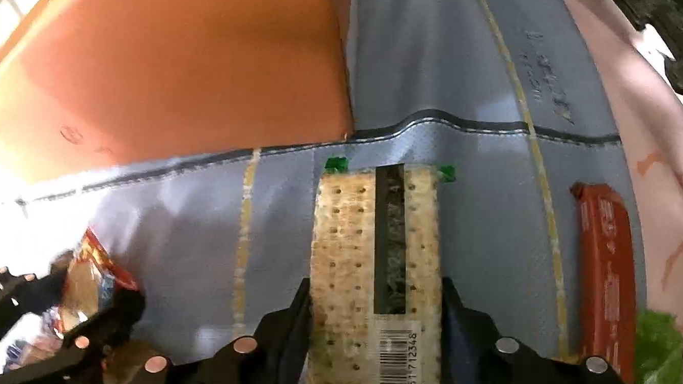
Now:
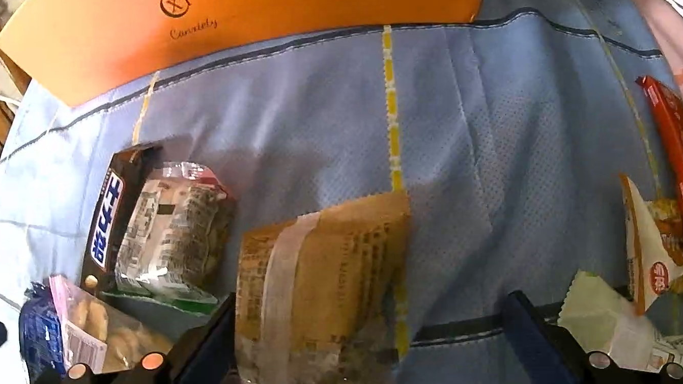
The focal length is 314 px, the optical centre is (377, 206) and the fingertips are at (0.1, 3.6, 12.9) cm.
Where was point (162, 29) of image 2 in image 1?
[70, 149]
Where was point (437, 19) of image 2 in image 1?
[308, 140]
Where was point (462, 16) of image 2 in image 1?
[339, 135]
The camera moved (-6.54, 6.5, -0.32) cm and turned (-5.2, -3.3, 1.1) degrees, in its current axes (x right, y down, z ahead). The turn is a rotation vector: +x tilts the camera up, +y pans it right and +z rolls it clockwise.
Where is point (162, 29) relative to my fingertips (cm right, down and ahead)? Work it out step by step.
Same point in image 1: (70, 149)
Lens distortion: too large to triangulate
Estimated depth: about 14.1 cm
Right of the camera: about -13.8 cm
Down from the camera: about -11.3 cm
Offset = (right, down, depth) - fingertips = (-13.8, -11.3, 14.1) - (0.1, 3.6, 12.9) = (-13.9, -14.9, 1.2) cm
Would closing now pinch that exact spot? no
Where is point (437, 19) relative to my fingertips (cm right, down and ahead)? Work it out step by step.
Same point in image 1: (308, 140)
Lens distortion: too large to triangulate
Estimated depth: about 16.2 cm
Right of the camera: about 3.6 cm
Down from the camera: about -11.2 cm
Offset = (right, down, depth) - fingertips = (3.6, -11.2, 16.2) - (0.1, 3.6, 12.9) = (3.5, -14.8, 3.3) cm
Would closing now pinch that exact spot? no
